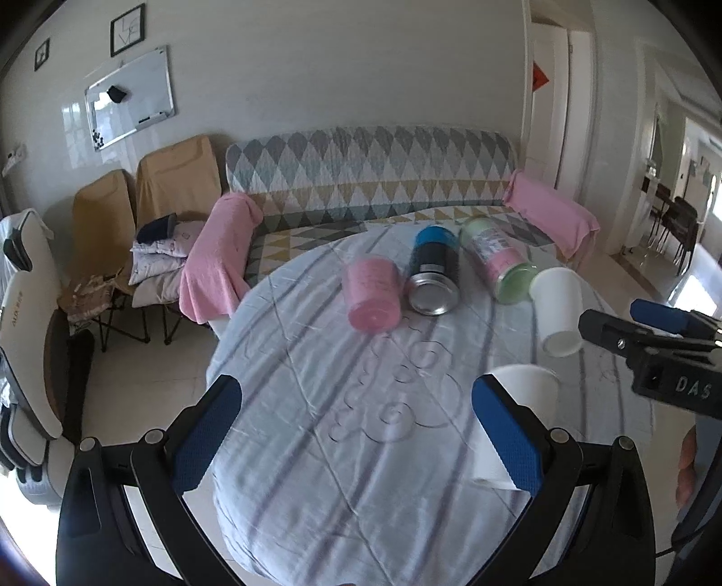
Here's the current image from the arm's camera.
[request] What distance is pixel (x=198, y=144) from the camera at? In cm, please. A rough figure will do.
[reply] 105
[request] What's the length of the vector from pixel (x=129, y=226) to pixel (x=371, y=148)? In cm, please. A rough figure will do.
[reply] 134
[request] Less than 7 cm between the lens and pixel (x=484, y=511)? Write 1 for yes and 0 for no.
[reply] 0
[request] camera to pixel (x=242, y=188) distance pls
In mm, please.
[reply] 1105
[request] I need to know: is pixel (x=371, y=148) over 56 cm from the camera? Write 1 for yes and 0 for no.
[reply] 1
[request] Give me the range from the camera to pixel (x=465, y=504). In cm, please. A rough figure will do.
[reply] 15
